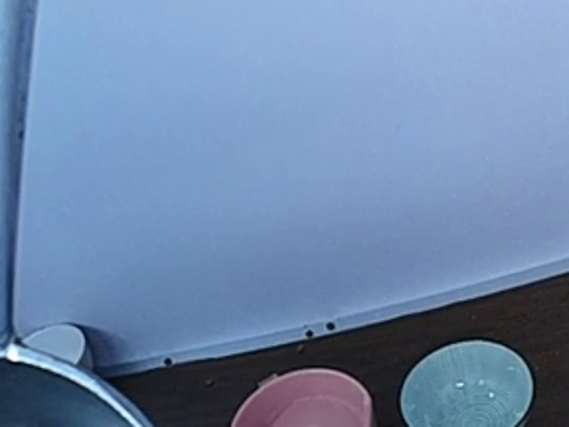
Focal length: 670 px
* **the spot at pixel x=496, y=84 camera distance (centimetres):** 59.5
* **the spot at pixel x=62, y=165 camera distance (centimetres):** 64.9
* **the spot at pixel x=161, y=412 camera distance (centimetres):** 69.5
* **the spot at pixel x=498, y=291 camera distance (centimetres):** 68.1
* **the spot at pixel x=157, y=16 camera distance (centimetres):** 56.7
